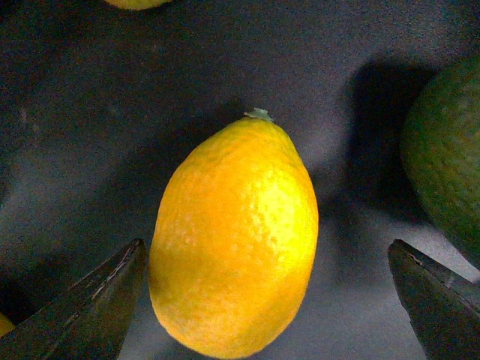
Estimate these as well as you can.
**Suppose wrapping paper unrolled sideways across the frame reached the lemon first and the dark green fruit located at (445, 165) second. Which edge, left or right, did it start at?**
left

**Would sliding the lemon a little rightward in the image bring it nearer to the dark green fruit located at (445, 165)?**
yes

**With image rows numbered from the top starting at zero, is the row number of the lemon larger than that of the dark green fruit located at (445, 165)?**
yes

